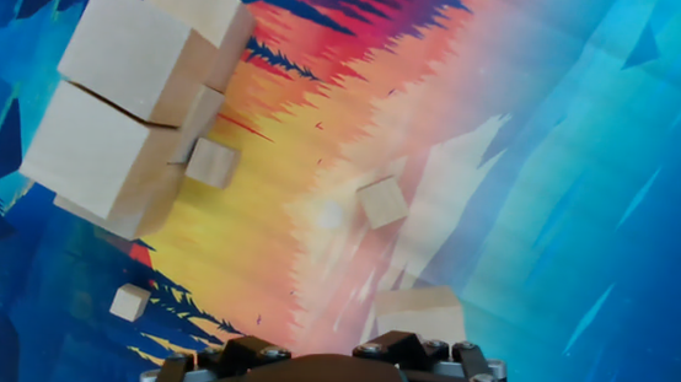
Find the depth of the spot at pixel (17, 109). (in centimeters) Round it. Roughly 44 cm.
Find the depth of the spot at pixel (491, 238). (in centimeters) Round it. Roughly 43 cm.
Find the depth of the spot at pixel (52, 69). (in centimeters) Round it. Roughly 43 cm.
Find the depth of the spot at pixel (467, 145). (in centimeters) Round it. Roughly 43 cm.
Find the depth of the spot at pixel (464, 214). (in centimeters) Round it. Roughly 43 cm.
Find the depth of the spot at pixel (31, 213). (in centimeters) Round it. Roughly 44 cm.
